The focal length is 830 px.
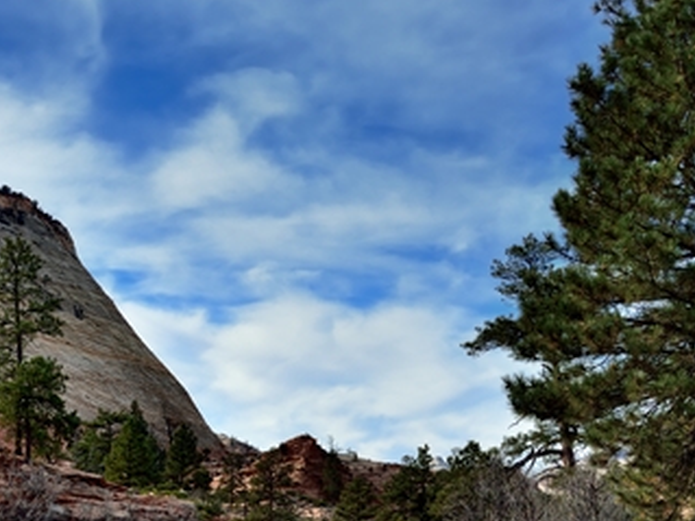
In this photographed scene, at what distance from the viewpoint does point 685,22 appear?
38.5ft

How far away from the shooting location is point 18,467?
26.0 m

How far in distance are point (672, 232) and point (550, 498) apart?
12618mm

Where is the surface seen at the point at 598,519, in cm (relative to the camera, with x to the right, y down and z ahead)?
(669, 701, 2270)

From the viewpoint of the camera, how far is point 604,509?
2329 cm

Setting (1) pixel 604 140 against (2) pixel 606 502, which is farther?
(2) pixel 606 502

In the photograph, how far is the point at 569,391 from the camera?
39.6 ft

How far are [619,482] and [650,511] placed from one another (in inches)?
26.1

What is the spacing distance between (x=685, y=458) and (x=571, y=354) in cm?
211

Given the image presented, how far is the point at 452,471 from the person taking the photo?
50.3 meters

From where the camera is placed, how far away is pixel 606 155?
1309cm

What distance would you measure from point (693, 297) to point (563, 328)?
1.88m

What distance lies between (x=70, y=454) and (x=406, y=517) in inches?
997

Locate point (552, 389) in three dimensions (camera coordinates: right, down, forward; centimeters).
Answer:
(298, 191, 1241)

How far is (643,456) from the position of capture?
12005 millimetres

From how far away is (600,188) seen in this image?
43.2 ft

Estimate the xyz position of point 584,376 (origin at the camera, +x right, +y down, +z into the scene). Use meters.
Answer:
(3.37, 1.67, 12.11)

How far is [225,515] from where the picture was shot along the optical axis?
69.5 metres

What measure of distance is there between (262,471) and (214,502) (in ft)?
28.5
